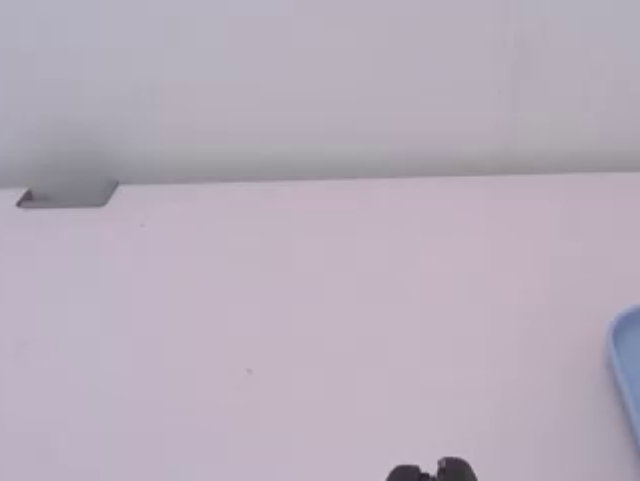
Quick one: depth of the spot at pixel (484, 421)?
approx. 36.5 centimeters
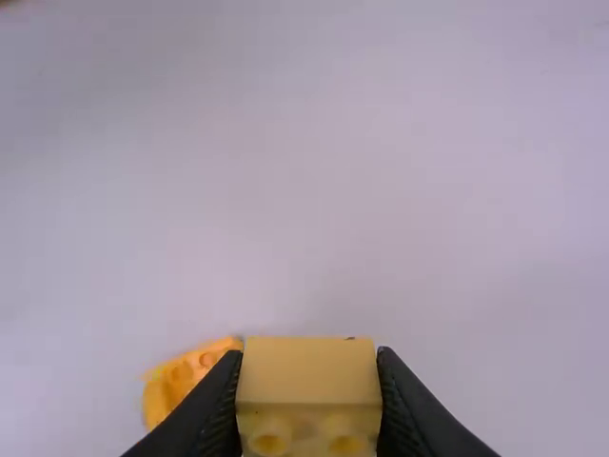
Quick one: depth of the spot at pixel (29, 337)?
approx. 22.1 centimeters
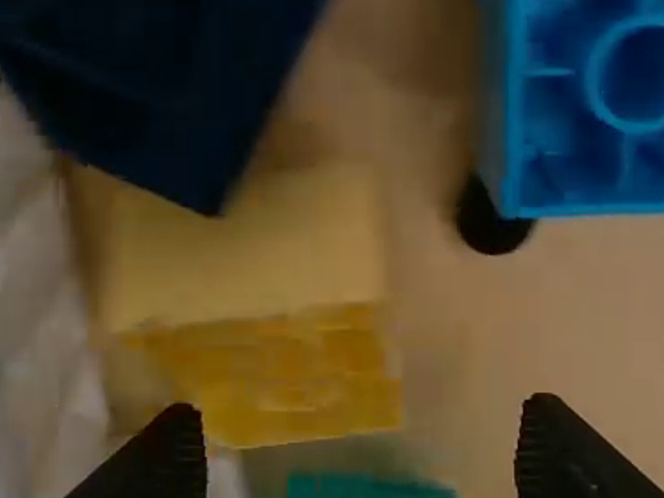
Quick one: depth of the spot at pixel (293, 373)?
approx. 10.2 centimeters
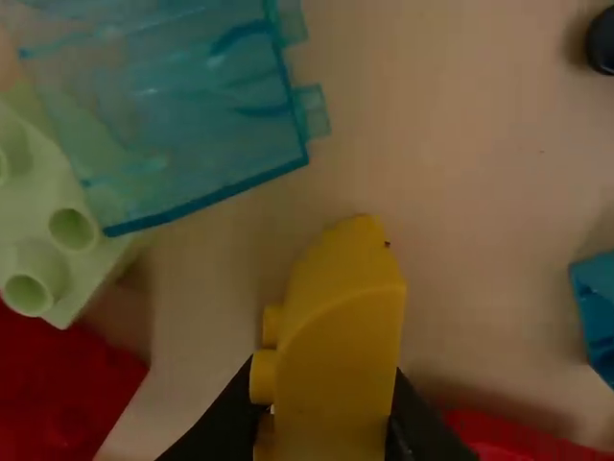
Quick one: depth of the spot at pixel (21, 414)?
approx. 7.3 centimeters
